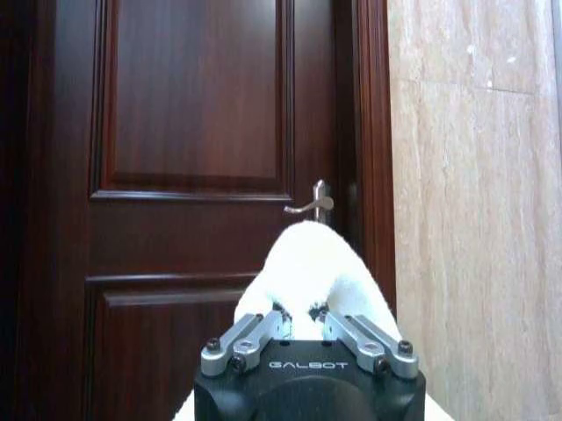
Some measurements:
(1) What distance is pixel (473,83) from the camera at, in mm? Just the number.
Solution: 705
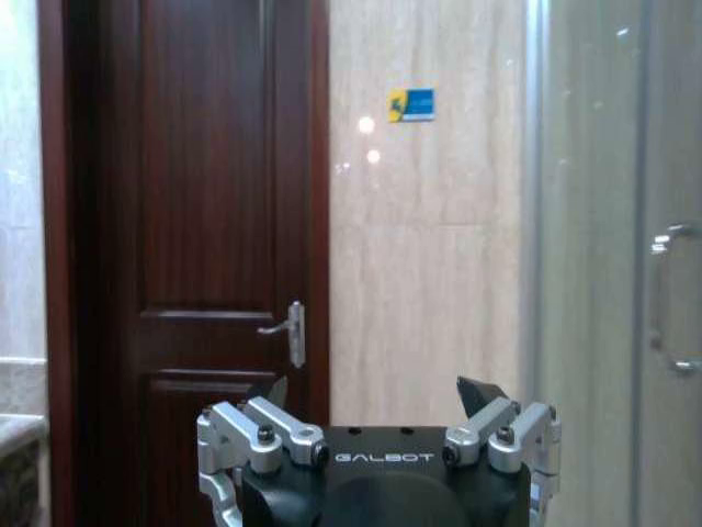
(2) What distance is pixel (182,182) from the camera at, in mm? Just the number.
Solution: 1112
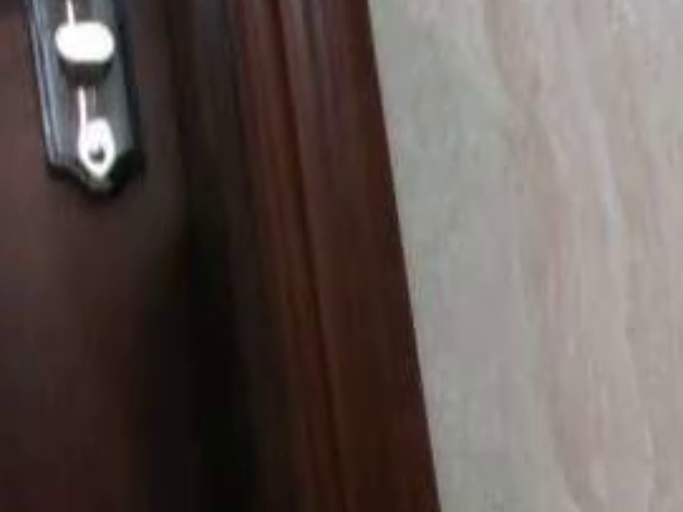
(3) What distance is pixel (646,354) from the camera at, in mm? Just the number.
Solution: 455
